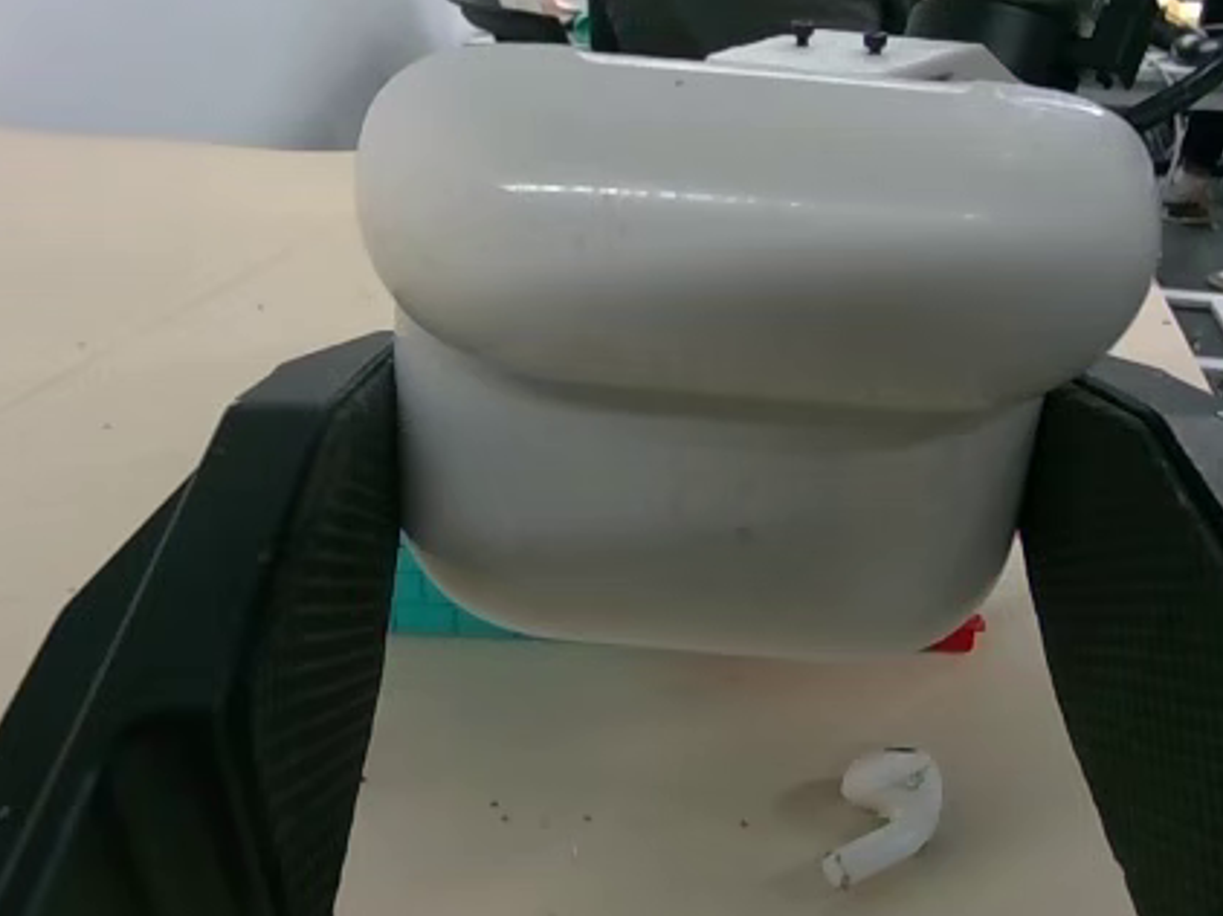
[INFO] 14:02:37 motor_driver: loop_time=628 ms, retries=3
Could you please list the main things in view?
White earbud case, white earbud, black gripper fingers, teal object, red object, pale tabletop.

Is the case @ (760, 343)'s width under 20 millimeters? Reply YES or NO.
NO.

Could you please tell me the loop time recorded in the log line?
The recorded loop time is 628 ms.

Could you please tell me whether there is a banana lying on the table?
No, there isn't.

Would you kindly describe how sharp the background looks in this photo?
The background looks somewhat soft and blurry.

